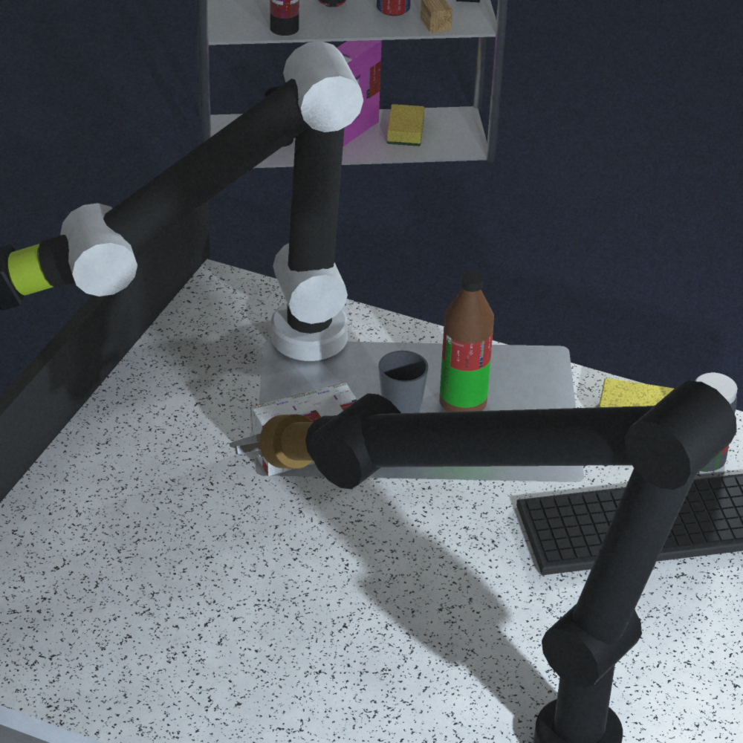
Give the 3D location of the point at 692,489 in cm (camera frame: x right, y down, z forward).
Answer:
(42.0, 15.4, 267.9)

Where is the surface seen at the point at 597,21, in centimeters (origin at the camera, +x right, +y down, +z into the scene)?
(53.9, -83.5, 490.2)

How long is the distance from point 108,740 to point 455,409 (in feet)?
2.356

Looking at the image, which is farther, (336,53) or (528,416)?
(336,53)

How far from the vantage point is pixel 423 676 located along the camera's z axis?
2.437m

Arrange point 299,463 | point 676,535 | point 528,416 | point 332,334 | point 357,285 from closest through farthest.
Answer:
point 528,416 < point 299,463 < point 676,535 < point 332,334 < point 357,285

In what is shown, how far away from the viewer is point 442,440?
2.160 meters

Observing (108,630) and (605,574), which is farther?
(108,630)

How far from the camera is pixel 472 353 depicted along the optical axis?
2.737 m

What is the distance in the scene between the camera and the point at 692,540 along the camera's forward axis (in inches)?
102.54

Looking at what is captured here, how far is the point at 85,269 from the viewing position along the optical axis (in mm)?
2601

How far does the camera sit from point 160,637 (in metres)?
2.474

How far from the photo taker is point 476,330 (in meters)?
2.713

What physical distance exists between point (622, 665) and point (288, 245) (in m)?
0.785

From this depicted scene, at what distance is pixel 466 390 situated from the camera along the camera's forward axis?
9.111ft

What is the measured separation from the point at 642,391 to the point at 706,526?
24.8 centimetres

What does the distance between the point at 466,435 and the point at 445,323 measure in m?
0.611

